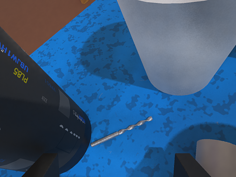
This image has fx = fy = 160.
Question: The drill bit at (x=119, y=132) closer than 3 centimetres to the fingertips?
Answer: No

